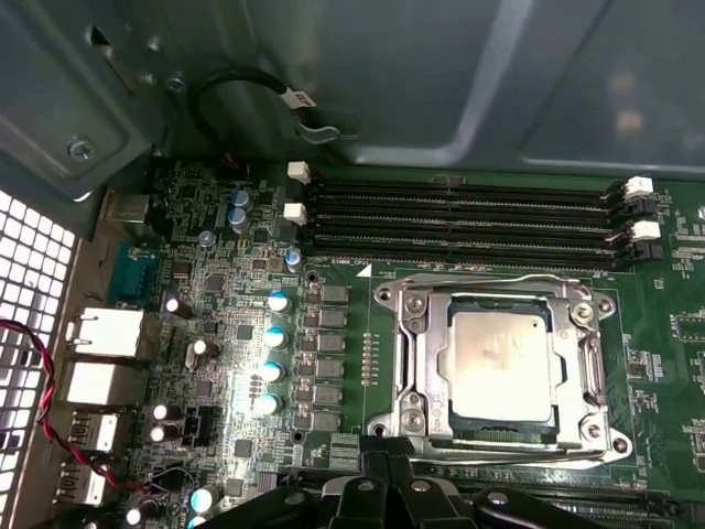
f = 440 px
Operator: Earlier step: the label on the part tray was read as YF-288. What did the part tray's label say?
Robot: The part tray's label said YF-288.
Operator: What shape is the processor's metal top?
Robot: Roughly square
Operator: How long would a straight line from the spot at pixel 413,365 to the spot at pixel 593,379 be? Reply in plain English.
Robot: The real-world distance between the spot at pixel 413,365 and the spot at pixel 593,379 is approximately 0.07 m.
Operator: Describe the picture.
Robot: A robot gripper is over a green computer motherboard with a processor in its socket, memory slots, capacitors and ports, inside a metal case.
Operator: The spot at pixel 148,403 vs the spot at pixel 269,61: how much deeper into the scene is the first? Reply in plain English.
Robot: Subtracting the depth of the spot at pixel 269,61 from that of the spot at pixel 148,403 gives 0.02 m.
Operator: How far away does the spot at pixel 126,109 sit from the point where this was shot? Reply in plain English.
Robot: The spot at pixel 126,109 is at a depth of 0.14 m.
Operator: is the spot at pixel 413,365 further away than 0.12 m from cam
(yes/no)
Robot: yes
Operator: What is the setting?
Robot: It is the inside of a metal computer case.
